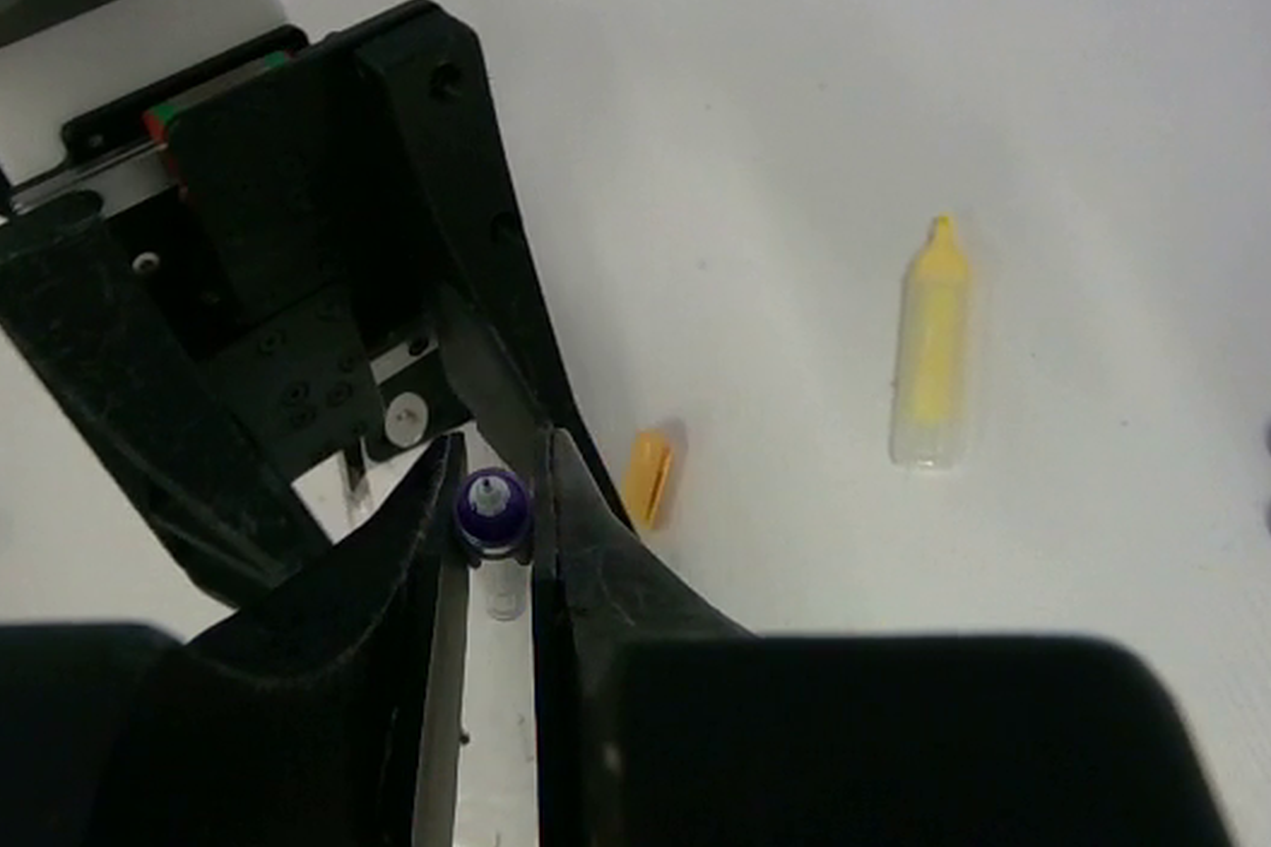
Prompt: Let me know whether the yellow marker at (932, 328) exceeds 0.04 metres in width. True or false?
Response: false

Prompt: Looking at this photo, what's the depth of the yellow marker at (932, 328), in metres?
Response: 0.371 metres

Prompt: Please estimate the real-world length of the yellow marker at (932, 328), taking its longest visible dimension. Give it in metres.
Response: 0.102 metres

